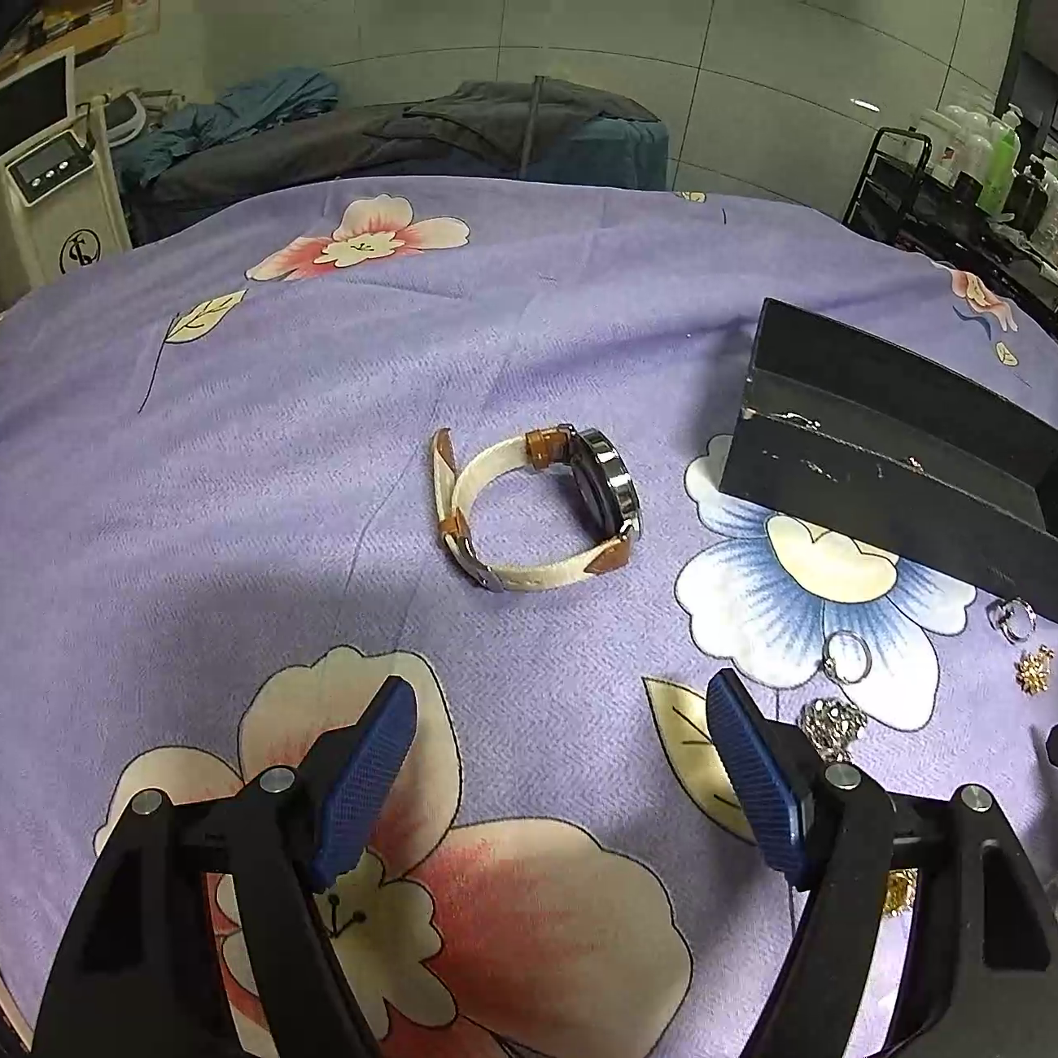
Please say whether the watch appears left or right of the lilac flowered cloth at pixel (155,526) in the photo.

Right

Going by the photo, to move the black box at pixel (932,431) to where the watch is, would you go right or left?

Left

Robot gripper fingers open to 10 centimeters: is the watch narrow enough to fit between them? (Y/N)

Y

